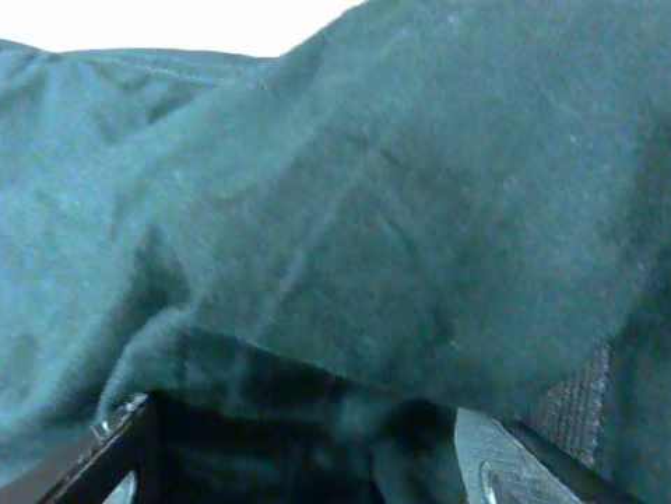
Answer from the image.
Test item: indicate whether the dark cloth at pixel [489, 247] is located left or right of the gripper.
Easy: right.
